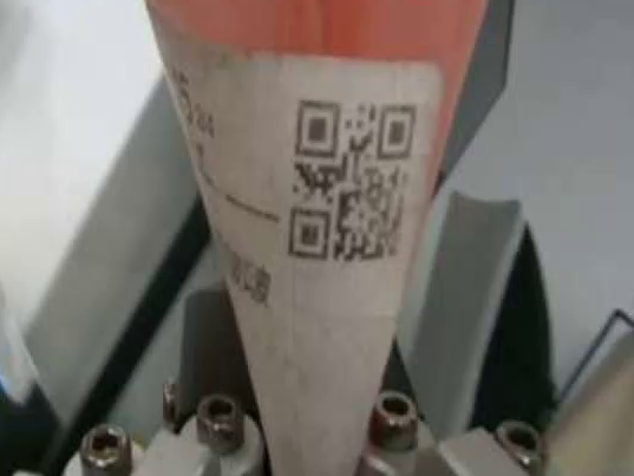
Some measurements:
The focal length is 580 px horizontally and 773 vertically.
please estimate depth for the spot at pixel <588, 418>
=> Roughly 931 mm.
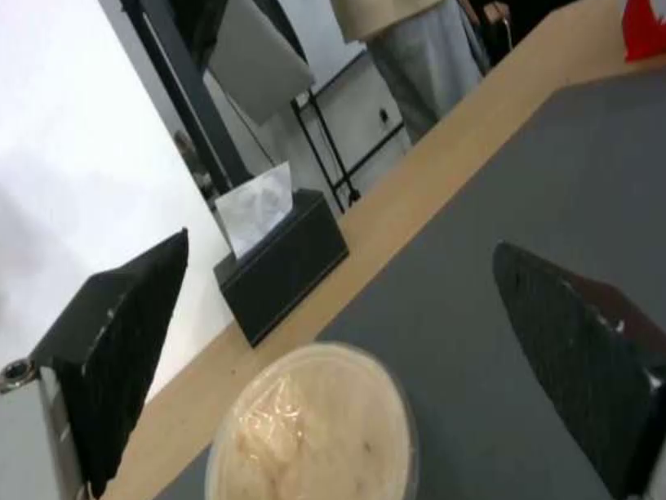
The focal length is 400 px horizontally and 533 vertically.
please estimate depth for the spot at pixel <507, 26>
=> Roughly 1931 mm.
